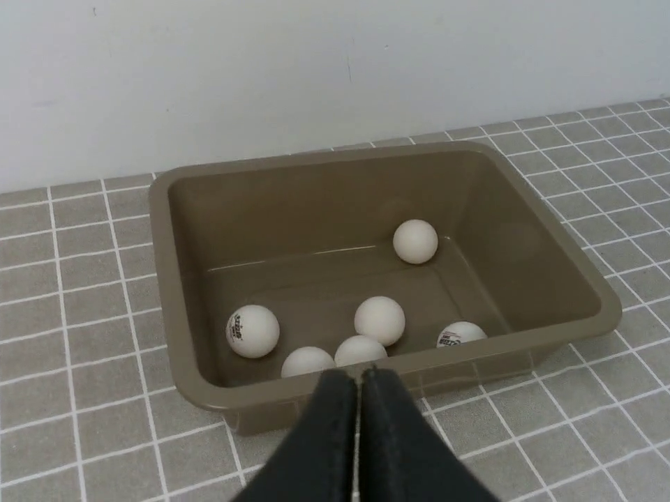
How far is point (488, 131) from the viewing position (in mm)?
774

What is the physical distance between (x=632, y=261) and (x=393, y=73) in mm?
310

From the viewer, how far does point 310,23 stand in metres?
0.589

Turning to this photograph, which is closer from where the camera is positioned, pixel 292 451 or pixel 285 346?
pixel 292 451

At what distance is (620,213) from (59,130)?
0.571 metres

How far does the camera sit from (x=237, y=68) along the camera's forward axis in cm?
59.4

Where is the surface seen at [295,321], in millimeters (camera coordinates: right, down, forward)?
(-32, 58, 510)

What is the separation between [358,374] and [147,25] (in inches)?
13.73

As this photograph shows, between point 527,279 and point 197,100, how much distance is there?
344 mm

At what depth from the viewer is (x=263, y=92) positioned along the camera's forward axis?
0.623 m

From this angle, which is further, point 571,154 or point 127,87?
point 571,154

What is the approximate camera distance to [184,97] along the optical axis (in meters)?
0.595

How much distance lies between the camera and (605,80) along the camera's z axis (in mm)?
813

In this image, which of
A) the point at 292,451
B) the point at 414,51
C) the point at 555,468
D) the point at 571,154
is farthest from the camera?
the point at 571,154

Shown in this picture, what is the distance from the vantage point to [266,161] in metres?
0.510

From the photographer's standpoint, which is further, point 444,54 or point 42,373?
point 444,54

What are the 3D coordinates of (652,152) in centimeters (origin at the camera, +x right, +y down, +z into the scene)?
(39.8, -12.4, 78.8)

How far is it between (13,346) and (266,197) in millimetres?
219

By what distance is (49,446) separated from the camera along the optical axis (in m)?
0.415

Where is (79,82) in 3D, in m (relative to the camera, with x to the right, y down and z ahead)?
(-0.217, -0.144, 0.547)

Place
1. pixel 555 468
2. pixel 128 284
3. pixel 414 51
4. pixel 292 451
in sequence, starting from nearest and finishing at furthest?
pixel 292 451 → pixel 555 468 → pixel 128 284 → pixel 414 51

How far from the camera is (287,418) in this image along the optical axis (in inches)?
16.65

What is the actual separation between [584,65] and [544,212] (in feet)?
1.178
